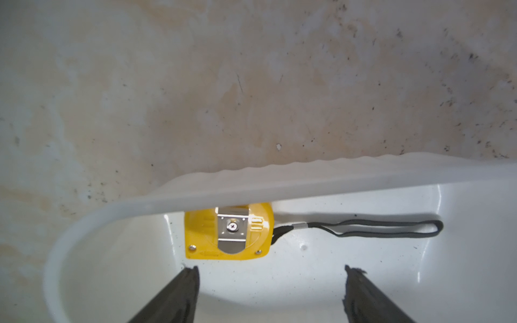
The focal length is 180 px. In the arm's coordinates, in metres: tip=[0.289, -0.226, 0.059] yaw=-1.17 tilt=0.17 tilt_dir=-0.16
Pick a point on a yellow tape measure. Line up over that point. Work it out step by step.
Yellow tape measure: at (227, 233)
Going straight down, the gripper lands at: (261, 244)
Offset right in the image ≈ -0.021 m
Offset up in the image ≈ 0.009 m
Image right, in the arm's axes = (cos(yaw), sin(yaw)) = (cos(-1.17), sin(-1.17)) = (0.390, -0.921)
Image up, in the arm's axes = (-sin(yaw), cos(yaw)) = (0.921, 0.390)
Move = offset right · image right + offset up · image up = -0.021 · (0.390, -0.921) + 0.009 · (0.921, 0.390) = (0.000, 0.023) m
Goal = tip + move = (0.289, -0.226) + (0.000, 0.023) = (0.289, -0.203) m
Length of the move = √(0.000² + 0.023²) = 0.023 m
Already lined up (within 0.02 m)? 0.023 ≥ 0.02, so no
